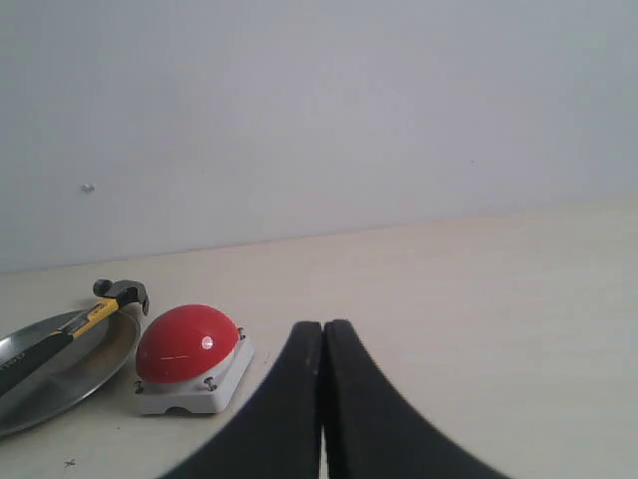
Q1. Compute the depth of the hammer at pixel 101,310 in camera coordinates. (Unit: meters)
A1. Roughly 0.569 meters

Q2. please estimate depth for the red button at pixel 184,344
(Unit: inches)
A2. Roughly 16.7 inches

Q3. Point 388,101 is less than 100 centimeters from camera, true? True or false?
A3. True

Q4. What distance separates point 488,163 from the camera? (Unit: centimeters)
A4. Roughly 64.4 centimeters

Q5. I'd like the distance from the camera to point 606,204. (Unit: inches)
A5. Roughly 25.2 inches

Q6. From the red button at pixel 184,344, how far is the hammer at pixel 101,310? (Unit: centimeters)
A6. Roughly 19.7 centimeters

